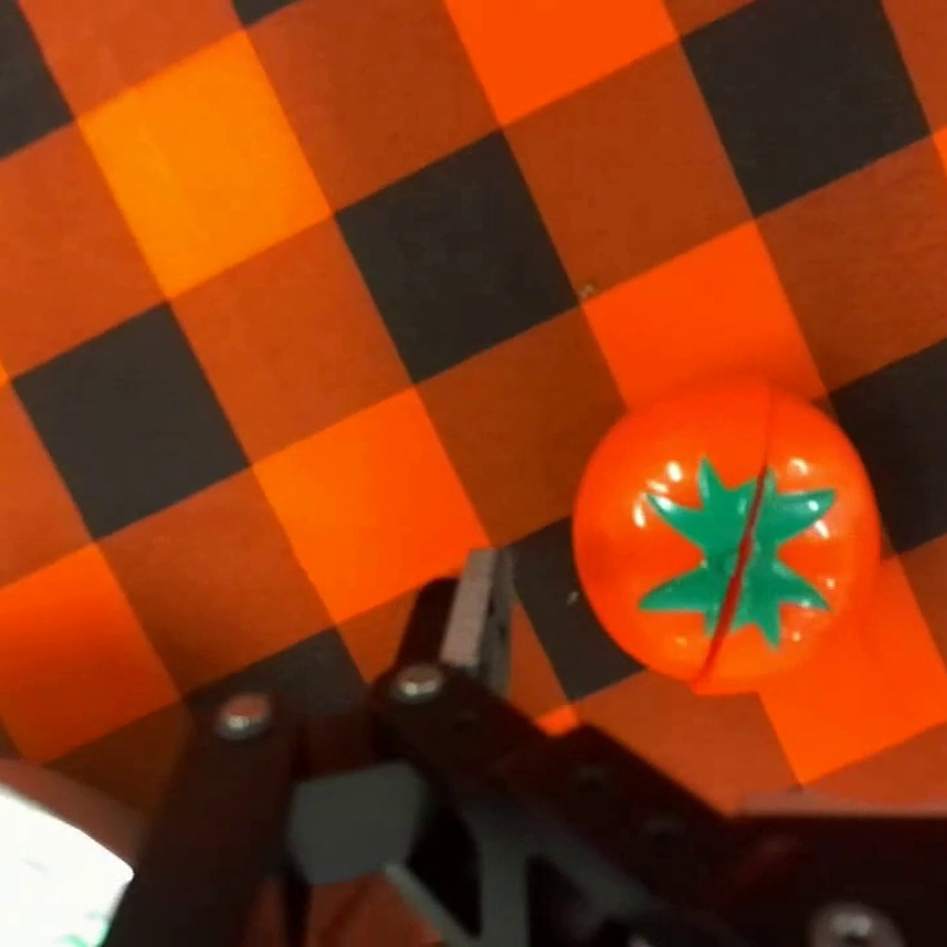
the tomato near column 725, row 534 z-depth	184mm
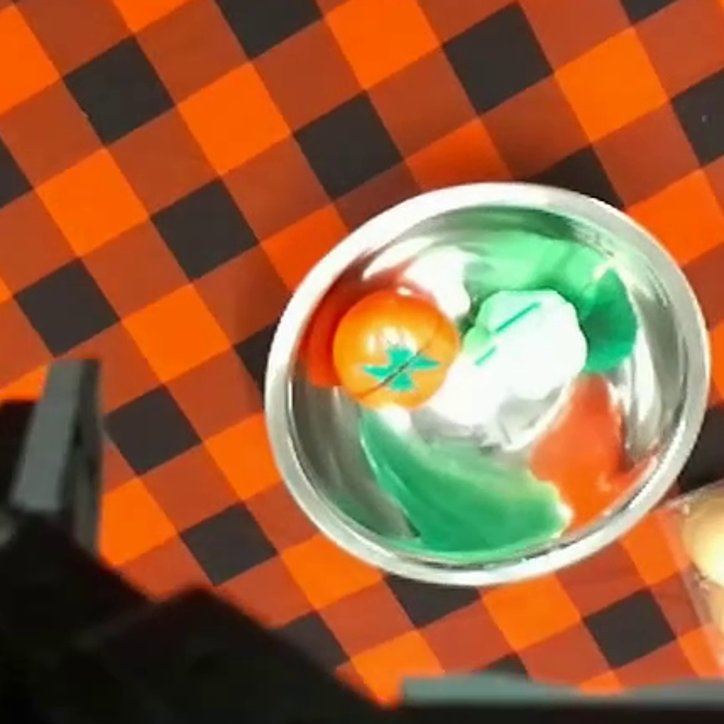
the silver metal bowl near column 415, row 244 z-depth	597mm
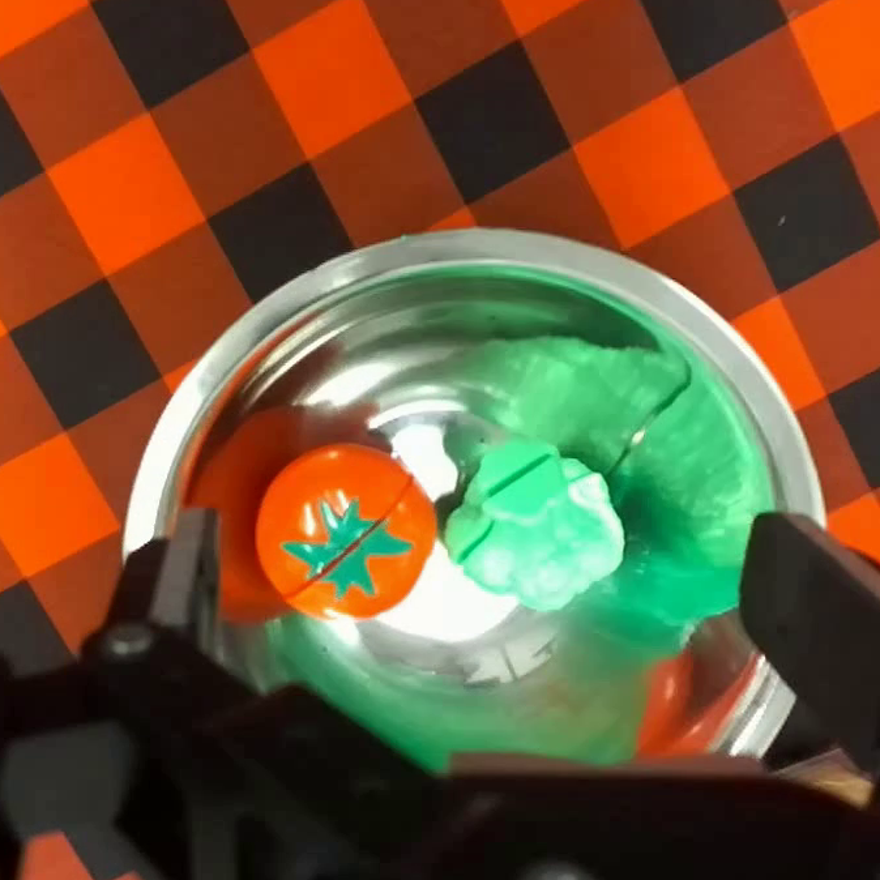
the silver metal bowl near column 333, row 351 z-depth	301mm
